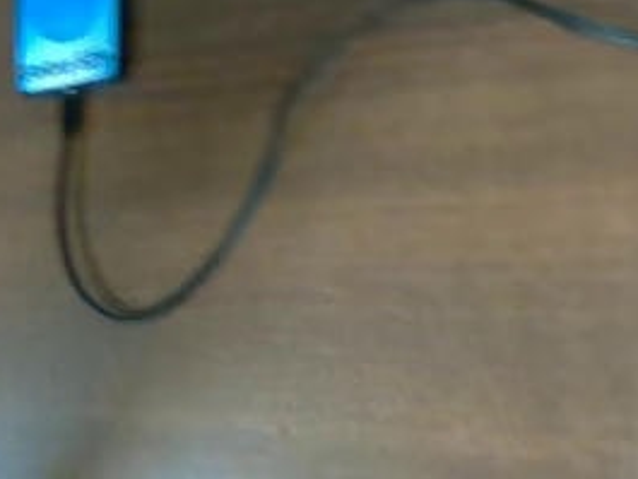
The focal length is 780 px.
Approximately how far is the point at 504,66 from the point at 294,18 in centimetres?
11.2

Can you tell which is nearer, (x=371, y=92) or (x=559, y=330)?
(x=559, y=330)

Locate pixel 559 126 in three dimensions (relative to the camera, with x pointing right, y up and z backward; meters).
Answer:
(0.103, 0.048, -0.329)

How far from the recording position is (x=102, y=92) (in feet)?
1.463

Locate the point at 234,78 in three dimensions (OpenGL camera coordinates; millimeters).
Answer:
(-42, 82, -406)

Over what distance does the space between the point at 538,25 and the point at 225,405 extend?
23.4cm

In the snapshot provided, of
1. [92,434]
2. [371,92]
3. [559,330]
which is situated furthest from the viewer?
[92,434]

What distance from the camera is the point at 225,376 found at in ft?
1.298

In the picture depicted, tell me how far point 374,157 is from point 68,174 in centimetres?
18.7

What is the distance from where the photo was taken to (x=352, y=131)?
373mm

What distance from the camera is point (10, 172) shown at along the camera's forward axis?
473 millimetres

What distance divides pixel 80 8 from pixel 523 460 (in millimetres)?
335

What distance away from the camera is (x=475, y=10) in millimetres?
350

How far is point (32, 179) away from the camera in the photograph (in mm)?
464

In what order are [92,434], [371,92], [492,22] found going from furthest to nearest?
[92,434] > [371,92] > [492,22]

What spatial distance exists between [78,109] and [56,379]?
153mm

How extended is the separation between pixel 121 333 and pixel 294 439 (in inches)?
4.59

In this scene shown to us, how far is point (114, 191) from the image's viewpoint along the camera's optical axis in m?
0.437

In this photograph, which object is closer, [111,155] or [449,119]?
[449,119]

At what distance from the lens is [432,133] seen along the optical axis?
1.165 ft

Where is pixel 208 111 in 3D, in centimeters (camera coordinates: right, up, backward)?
(-5.7, 6.6, -41.2)

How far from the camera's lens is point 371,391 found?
0.359 meters

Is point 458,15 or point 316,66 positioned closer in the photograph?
point 458,15
